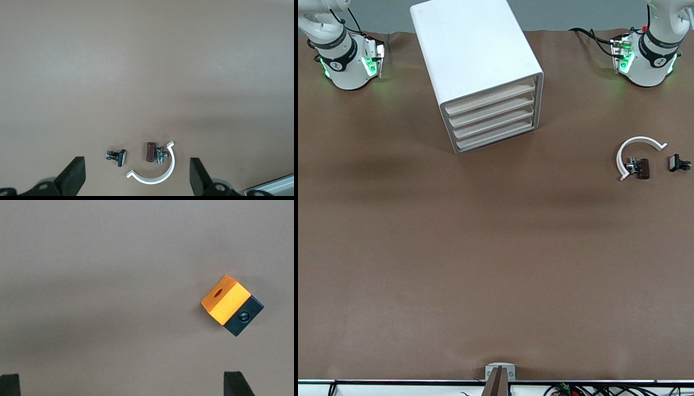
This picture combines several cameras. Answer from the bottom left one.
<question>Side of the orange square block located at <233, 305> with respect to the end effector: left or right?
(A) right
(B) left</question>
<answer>A</answer>
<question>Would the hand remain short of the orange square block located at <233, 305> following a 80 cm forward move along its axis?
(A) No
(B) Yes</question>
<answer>A</answer>
